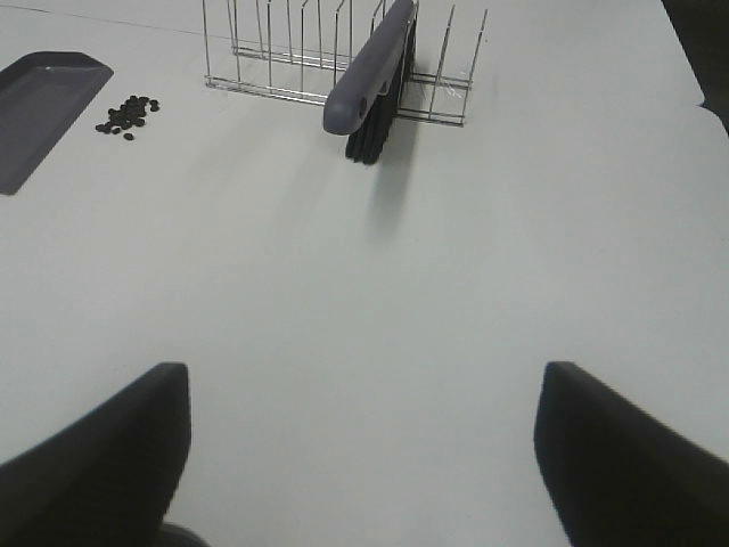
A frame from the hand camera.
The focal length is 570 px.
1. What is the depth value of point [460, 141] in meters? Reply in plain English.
Around 0.619 m.
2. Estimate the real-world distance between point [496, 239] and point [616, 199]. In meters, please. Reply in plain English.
About 0.145 m apart.
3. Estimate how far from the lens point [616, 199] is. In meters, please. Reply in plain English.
I'd estimate 0.568 m.
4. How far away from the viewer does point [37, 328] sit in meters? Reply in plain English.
Around 0.426 m.
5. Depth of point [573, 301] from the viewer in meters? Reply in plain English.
About 0.476 m from the camera.
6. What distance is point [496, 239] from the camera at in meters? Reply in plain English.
Depth: 0.520 m.
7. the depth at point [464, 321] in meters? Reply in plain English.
0.454 m.
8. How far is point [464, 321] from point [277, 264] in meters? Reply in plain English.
About 0.162 m.
